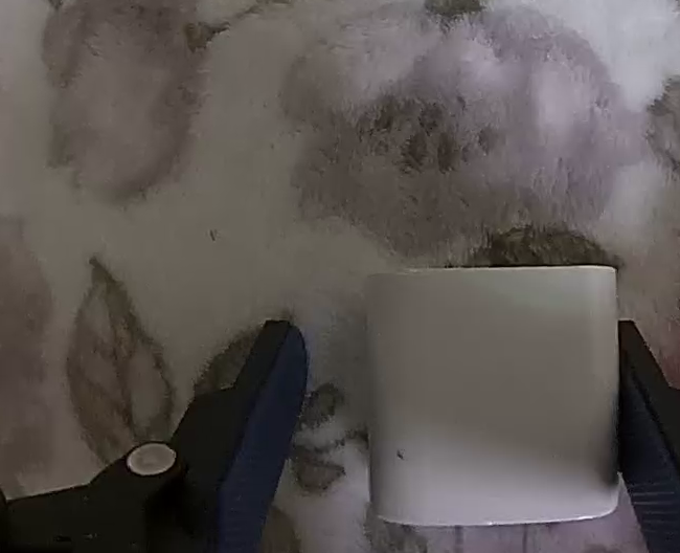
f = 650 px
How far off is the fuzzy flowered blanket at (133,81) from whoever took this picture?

The depth is 14.2 cm.

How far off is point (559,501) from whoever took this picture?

The depth is 9.5 cm.

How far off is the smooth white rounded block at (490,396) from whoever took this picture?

The depth is 9.7 cm.

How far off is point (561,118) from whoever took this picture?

The depth is 12.3 cm.

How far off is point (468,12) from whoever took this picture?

The depth is 13.0 cm.

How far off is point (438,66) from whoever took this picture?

The depth is 12.9 cm.

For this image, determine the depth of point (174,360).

It's 13.2 cm away.

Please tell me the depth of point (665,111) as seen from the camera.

It's 11.9 cm away.

